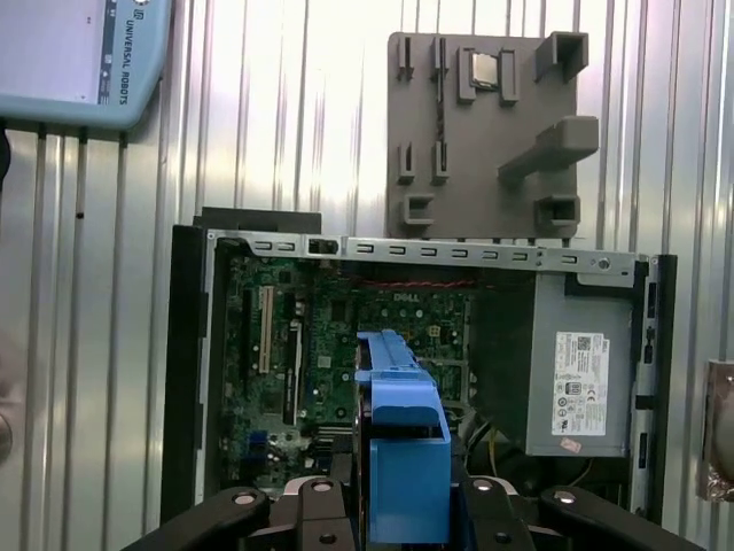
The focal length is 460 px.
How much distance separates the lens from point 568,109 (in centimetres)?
49.9

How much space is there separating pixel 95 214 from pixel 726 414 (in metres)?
0.72

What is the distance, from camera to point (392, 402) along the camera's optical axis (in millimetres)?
121

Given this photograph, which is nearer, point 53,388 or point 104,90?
point 104,90

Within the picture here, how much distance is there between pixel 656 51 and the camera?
1.689 ft

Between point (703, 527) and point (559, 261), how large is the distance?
0.44 metres

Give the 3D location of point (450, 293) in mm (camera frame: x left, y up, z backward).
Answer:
(-90, -13, -476)

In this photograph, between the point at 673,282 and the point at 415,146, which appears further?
the point at 415,146

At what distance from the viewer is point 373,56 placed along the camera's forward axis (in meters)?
0.49

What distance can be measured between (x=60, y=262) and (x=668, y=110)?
68.6cm

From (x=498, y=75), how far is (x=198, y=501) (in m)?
0.48

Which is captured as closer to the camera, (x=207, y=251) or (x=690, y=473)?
(x=207, y=251)

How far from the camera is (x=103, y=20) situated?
1.414 feet

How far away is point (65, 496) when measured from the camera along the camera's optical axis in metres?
0.46

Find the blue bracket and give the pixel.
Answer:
[401, 449]

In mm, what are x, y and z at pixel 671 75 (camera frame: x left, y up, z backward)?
(-354, 237, -519)

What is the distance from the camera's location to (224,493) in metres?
0.11

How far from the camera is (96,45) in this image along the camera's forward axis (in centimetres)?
43.2
